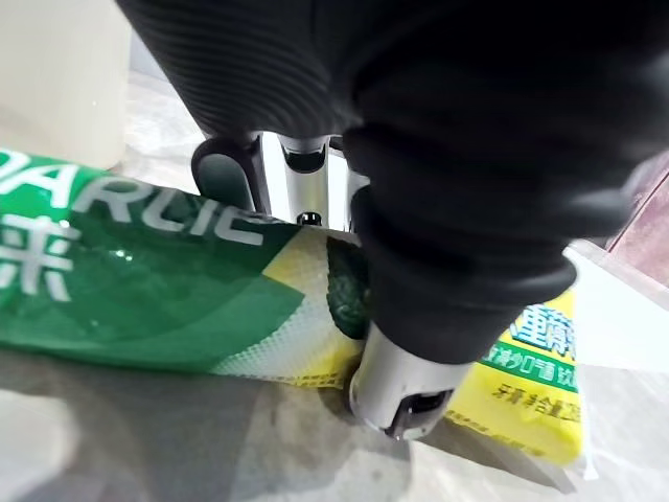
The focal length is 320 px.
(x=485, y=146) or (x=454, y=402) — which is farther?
(x=454, y=402)

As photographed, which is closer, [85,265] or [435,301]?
[435,301]

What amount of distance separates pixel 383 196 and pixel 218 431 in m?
0.092

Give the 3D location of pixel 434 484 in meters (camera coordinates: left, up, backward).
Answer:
(-0.030, -0.073, -0.105)

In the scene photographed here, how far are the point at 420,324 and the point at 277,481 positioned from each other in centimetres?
7.1

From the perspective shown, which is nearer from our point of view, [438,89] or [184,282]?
[438,89]

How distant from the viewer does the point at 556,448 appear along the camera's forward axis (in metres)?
0.102

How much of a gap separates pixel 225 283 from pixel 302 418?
0.182 feet

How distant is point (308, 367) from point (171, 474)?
0.048 meters

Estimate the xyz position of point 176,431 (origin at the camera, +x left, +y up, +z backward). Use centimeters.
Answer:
(5.2, -5.3, -9.9)

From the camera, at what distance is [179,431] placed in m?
0.099

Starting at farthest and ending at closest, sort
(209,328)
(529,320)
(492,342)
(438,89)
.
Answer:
(529,320) → (209,328) → (492,342) → (438,89)

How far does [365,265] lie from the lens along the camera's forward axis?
9.9cm

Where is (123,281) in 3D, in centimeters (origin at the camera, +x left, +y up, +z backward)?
(6.5, -0.6, -9.4)

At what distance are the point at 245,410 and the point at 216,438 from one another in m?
0.012

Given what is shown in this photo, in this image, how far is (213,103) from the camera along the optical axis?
80mm

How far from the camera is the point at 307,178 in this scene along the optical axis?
13.2 centimetres

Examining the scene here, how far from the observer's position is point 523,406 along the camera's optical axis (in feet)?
0.339

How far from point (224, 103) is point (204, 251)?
0.043 meters

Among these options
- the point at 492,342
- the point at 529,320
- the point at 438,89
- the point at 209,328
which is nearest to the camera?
the point at 438,89

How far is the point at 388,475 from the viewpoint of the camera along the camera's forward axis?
0.343ft

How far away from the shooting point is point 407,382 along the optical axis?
8.0cm

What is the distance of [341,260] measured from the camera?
0.099 metres
